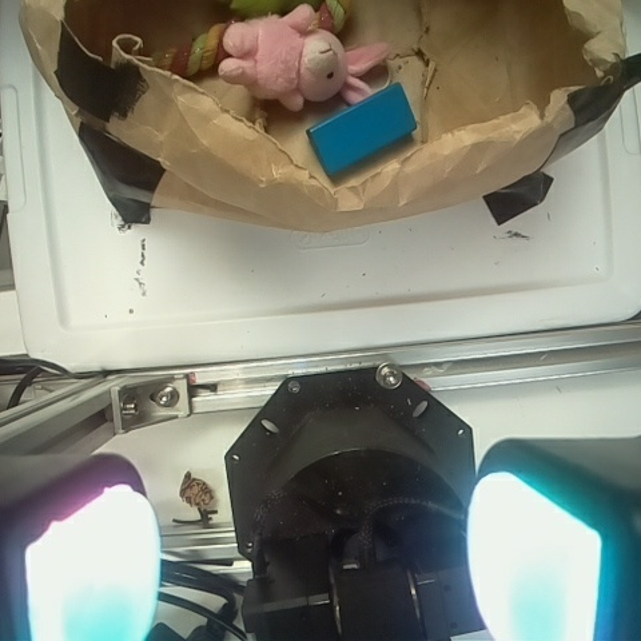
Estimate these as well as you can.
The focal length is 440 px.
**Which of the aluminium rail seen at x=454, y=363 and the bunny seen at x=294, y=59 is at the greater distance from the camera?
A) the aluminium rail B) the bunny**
A)

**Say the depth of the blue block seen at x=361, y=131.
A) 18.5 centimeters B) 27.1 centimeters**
B)

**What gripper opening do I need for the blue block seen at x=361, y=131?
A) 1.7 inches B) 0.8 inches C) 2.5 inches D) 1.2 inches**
D)

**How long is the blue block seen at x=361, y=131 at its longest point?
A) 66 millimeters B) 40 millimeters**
A)

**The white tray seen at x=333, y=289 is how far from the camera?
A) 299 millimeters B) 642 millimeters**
A)

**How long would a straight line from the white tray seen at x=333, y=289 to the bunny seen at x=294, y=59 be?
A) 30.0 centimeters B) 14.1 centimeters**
B)

